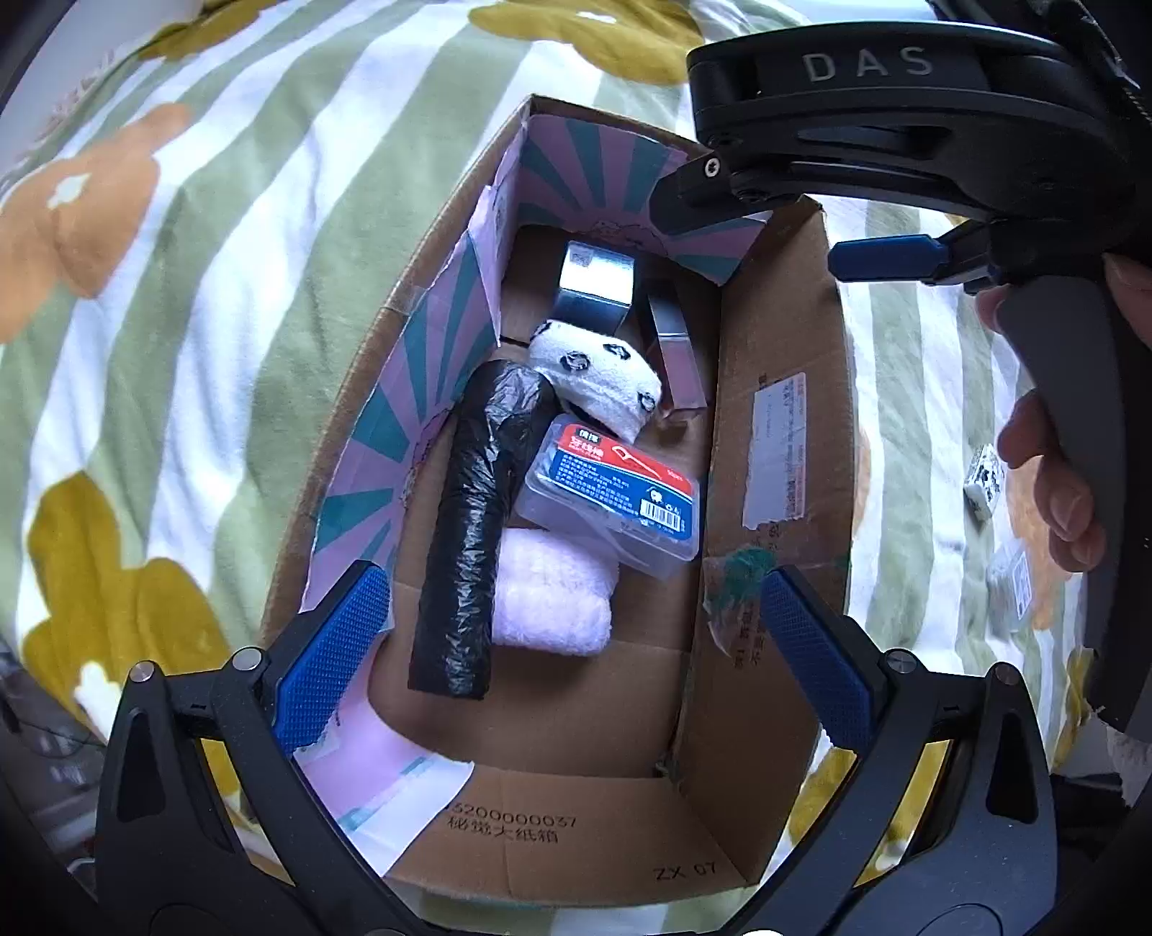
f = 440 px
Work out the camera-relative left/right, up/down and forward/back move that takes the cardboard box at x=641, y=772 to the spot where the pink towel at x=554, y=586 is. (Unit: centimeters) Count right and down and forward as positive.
(-4.2, -11.0, -0.5)

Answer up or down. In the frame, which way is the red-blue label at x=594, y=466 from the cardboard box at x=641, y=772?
up

